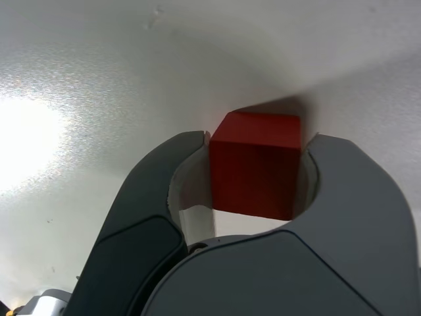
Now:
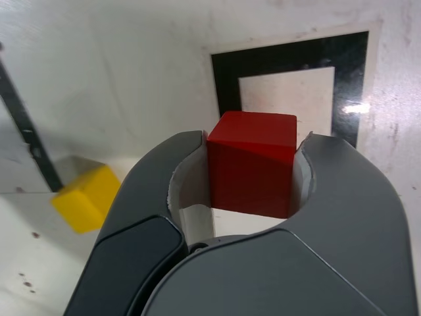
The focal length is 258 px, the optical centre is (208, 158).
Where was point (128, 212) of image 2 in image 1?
on the gripper
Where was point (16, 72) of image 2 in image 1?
hidden
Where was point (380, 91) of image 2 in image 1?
out of view
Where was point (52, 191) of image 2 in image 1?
out of view
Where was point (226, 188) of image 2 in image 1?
moved
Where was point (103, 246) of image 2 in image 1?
on the gripper
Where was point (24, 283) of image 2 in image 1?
out of view
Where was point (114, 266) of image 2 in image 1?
on the gripper
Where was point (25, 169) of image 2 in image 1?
out of view
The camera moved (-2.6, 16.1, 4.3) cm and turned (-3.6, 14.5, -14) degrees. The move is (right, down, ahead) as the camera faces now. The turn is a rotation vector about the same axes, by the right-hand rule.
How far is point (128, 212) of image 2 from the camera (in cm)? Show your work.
Match in image 1: it moves with the camera, so can't triangulate
Estimated depth: about 7.7 cm
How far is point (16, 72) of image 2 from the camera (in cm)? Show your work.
Match in image 1: hidden, so can't triangulate
Estimated depth: about 20.9 cm
